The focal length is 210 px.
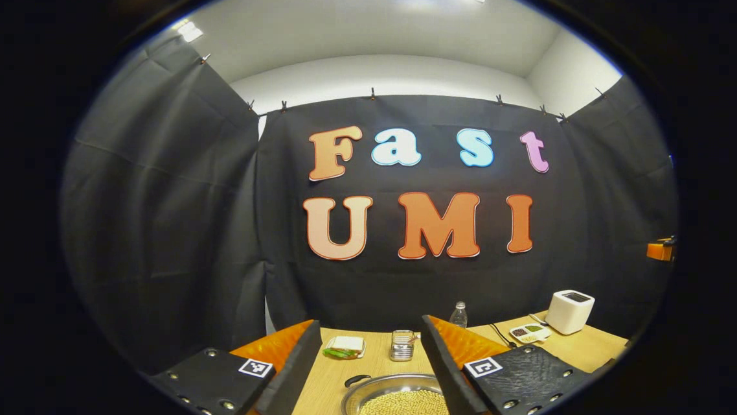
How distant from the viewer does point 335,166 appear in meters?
0.976

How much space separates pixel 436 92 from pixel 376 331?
1578 mm

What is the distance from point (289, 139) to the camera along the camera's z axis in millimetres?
1049

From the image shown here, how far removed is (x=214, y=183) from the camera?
2.415ft

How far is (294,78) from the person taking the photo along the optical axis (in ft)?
4.056

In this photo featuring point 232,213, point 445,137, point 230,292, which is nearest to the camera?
point 230,292

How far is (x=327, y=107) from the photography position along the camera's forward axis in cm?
108.1

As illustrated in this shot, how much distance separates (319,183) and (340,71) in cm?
103.1

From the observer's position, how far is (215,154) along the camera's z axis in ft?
2.501

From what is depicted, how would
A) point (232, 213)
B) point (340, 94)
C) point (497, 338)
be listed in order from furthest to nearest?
point (340, 94) > point (232, 213) > point (497, 338)

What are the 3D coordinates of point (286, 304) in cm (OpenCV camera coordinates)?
(-40.2, 52.9, 85.1)

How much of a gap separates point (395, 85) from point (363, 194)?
0.886 m

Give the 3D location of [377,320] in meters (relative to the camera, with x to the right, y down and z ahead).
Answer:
(0.041, 0.576, 0.812)

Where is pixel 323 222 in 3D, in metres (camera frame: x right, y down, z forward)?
(-0.204, 0.074, 0.920)

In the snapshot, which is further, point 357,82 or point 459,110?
point 357,82

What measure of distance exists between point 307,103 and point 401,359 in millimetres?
1518

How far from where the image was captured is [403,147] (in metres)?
0.979

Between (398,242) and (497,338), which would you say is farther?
(398,242)

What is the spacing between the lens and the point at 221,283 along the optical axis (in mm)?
636

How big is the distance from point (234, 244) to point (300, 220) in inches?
13.70

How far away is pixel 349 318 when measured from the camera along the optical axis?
82.9 cm

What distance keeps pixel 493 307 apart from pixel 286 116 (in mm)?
1636
